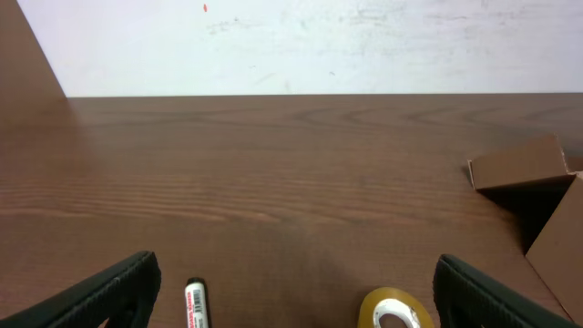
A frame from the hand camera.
Find the distance between pixel column 110, row 247 and the camera. Answer: 31.2 centimetres
Which is nearest the camera out of pixel column 533, row 234 and pixel column 79, row 136? Answer: pixel column 533, row 234
So how far away from us is pixel column 421, row 109 in this picture? Answer: 53.5 centimetres
For the log: distance between pixel column 124, row 32 and pixel column 533, row 234? Answer: 70.3 centimetres
Pixel column 124, row 32 — depth? Answer: 55.8 centimetres
What distance separates pixel column 447, row 231 from the camera? Answer: 30.8 centimetres
What's the z-distance of pixel column 15, row 251 from the camera? Answer: 31.3 centimetres
Between pixel column 79, row 136 and pixel column 421, row 109, what's the distance? Answer: 61.2 centimetres
